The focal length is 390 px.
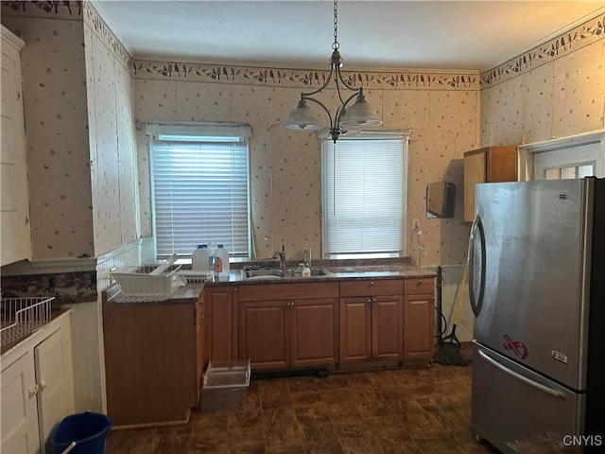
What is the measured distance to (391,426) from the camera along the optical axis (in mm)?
2631

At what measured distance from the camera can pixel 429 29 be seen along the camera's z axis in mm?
2957

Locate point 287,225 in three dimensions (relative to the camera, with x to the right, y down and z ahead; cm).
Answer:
(-14, -1, 382)

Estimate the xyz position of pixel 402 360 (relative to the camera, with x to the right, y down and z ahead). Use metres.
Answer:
(0.89, 1.20, 3.52)

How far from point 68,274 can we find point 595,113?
365 centimetres

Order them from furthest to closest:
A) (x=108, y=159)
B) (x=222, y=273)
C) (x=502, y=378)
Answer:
1. (x=222, y=273)
2. (x=108, y=159)
3. (x=502, y=378)

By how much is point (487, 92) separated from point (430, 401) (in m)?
2.96

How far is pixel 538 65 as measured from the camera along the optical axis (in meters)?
3.27

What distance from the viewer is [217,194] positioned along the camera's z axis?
3.71 metres

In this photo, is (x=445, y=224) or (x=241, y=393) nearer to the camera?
(x=241, y=393)

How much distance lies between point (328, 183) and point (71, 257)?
2.30m

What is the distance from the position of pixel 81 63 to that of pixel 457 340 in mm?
3885

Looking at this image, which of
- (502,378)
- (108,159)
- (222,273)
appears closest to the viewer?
(502,378)

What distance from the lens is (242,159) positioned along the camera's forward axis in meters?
3.73

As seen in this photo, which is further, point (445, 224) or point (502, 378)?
point (445, 224)

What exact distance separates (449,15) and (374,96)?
1181mm

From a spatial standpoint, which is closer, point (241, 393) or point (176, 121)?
point (241, 393)

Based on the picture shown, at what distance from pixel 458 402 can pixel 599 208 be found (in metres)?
1.82

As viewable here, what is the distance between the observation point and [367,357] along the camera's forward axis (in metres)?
3.42

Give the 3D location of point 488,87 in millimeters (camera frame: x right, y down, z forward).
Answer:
(1843, -1383, 3906)

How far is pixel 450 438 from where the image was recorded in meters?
2.49

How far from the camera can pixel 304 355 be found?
3.35 metres

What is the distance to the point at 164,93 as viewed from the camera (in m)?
3.55
